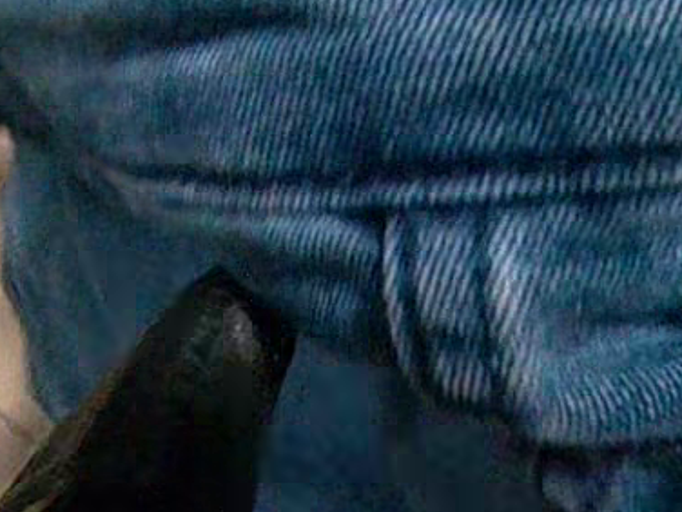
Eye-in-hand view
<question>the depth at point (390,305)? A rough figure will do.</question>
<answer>3 in.</answer>
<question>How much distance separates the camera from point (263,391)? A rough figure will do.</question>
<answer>3 in.</answer>
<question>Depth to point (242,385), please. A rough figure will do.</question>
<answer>3 in.</answer>
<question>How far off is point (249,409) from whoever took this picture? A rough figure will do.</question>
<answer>3 in.</answer>
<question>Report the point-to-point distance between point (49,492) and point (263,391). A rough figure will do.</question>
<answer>1 in.</answer>
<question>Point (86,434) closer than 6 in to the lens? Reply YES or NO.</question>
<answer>YES.</answer>
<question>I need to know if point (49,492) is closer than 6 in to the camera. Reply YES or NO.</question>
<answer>YES.</answer>
